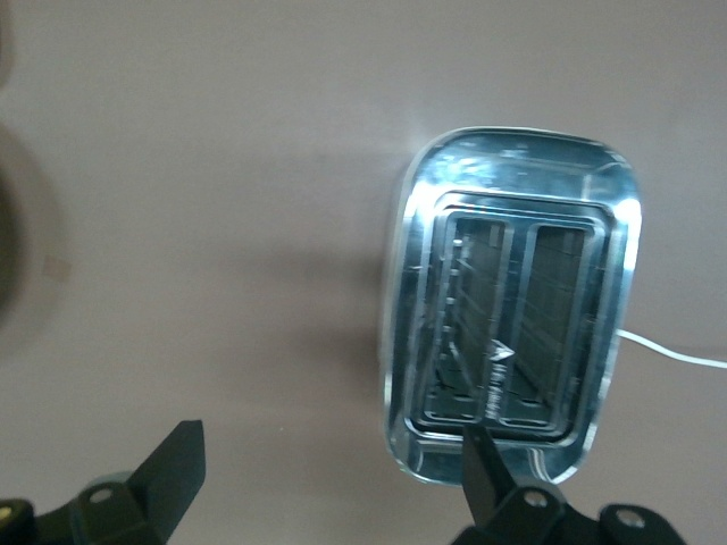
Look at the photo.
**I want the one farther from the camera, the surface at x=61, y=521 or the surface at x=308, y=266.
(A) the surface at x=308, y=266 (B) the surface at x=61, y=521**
(A) the surface at x=308, y=266

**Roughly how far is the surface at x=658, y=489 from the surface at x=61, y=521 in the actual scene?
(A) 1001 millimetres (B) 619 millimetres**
(B) 619 millimetres

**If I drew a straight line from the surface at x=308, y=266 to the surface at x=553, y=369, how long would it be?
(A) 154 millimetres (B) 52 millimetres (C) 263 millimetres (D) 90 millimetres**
(C) 263 millimetres

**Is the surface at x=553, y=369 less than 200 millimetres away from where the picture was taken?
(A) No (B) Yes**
(A) No

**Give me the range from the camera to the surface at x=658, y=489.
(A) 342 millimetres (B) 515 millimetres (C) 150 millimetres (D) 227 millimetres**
(B) 515 millimetres

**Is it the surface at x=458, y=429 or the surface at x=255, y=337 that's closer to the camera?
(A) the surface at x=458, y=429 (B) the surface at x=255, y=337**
(A) the surface at x=458, y=429

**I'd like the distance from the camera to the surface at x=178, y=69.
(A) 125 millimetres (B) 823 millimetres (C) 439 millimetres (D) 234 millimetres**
(C) 439 millimetres

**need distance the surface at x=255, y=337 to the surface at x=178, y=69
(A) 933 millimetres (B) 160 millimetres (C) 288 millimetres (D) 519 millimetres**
(C) 288 millimetres

